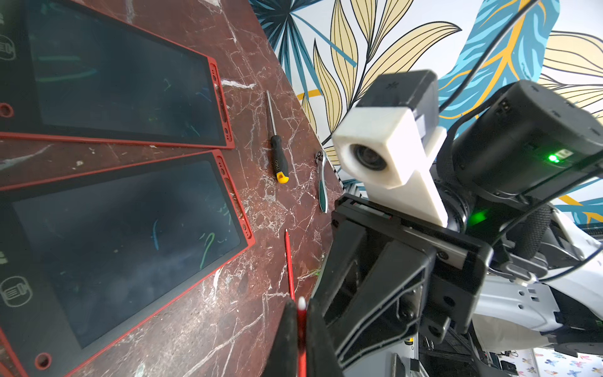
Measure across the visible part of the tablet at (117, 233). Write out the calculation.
Physical size ≈ 14.6 cm
Opposite edges: (106, 169), (134, 328)
Size in pixels = √((134 − 106)² + (328 − 169)²) = 161 px
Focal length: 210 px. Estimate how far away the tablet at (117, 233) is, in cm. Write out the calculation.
Distance from the camera = focal length × physical size ÷ size in pixels = 210 × 14.6 ÷ 161 = 19.0 cm
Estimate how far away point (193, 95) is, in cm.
30.2
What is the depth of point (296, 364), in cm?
6.2
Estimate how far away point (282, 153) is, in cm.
40.0
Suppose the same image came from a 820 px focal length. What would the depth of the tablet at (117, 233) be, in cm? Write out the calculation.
Distance from the camera = focal length × physical size ÷ size in pixels = 820 × 14.6 ÷ 161 = 74.4 cm
